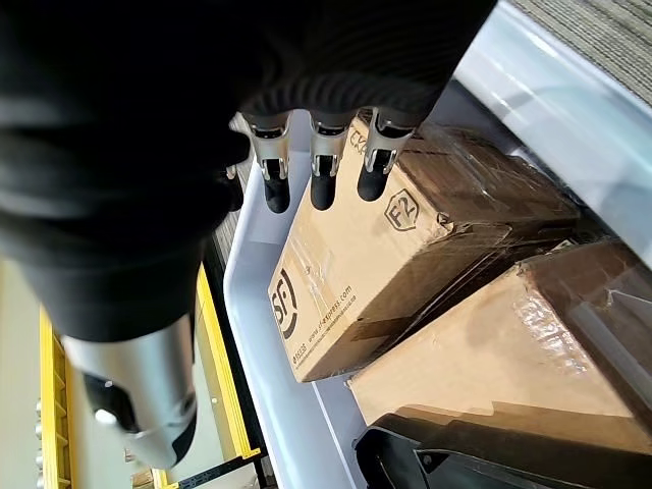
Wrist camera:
- closer one? the point at (x=125, y=371) / the point at (x=602, y=240)
- Should be the point at (x=125, y=371).
- closer one? the point at (x=464, y=66) / the point at (x=452, y=51)
- Should be the point at (x=452, y=51).
- closer one? the point at (x=176, y=373) / the point at (x=268, y=320)
- Should be the point at (x=176, y=373).
- quick q: the point at (x=381, y=51) under 32 millimetres from the cam? (yes/no)
- No
- Say how far the point at (x=452, y=51) is from the point at (x=381, y=51). I need it in millimeters.
- Around 17 millimetres, point to point.
- Let me check the distance from the point at (x=602, y=240) to the point at (x=268, y=320). I need it in millimeters.
- It's about 419 millimetres.
